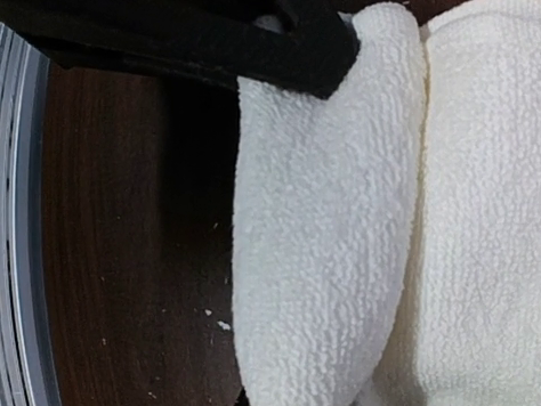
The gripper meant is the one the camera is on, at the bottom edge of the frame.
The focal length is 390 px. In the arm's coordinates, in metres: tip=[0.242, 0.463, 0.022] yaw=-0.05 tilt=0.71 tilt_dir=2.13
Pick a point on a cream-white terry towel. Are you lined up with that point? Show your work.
Cream-white terry towel: at (515, 352)
Going straight down, the gripper lands at: (308, 379)
Gap right in the picture: about 0.055 m
Gap up in the picture: about 0.013 m
Picture right, in the arm's axes = (cos(yaw), sin(yaw)) = (cos(-0.05), sin(-0.05)) = (0.999, -0.050)
Picture up, in the arm's axes = (-sin(yaw), cos(yaw)) = (0.050, 0.999)
Move = gap right * picture right + gap up * picture up = 0.055 * (0.999, -0.050) + 0.013 * (0.050, 0.999) = (0.056, 0.010) m
Goal = tip + move = (0.242, 0.463) + (0.056, 0.010) = (0.298, 0.473) m
Length of the move = sqrt(0.056^2 + 0.010^2) = 0.057 m
Lined up (within 0.02 m)? 0.057 >= 0.02, so no
